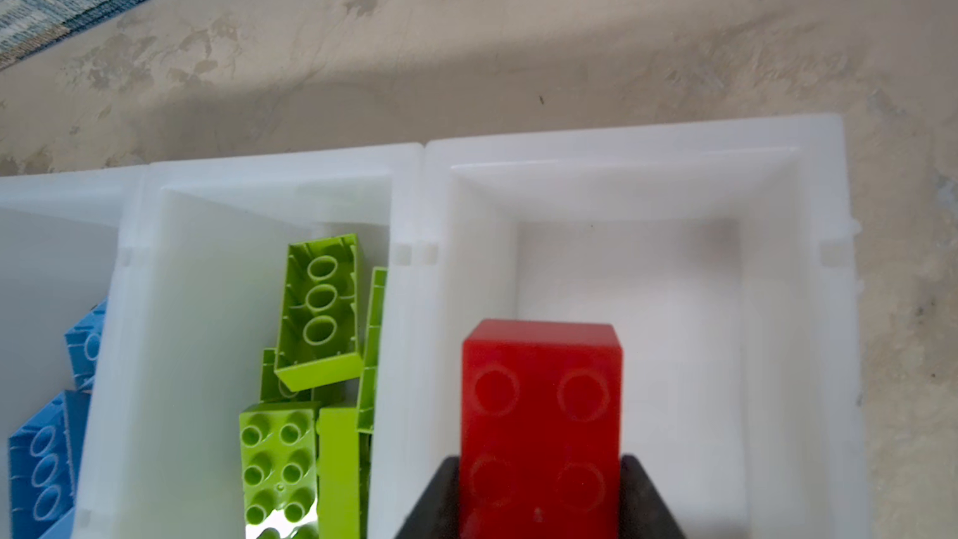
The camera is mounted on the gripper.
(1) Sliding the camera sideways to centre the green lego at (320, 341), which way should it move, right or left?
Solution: Left
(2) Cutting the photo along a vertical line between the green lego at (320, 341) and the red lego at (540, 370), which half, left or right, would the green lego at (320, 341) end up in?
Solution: Left
